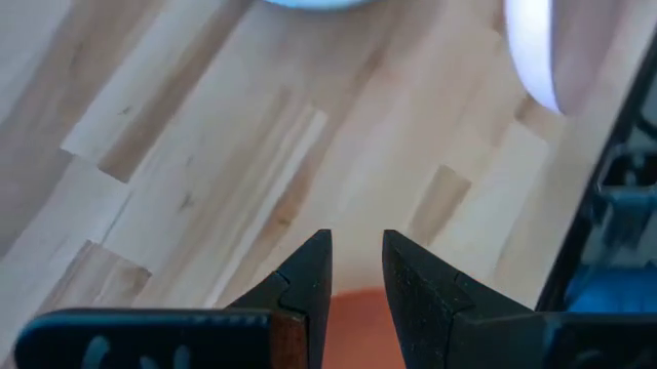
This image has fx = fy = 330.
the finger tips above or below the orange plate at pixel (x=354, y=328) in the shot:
Above.
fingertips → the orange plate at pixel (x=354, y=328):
15 cm.
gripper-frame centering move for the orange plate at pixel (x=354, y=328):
Right: 1 cm / down: 12 cm.
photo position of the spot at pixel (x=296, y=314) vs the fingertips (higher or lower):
Lower.
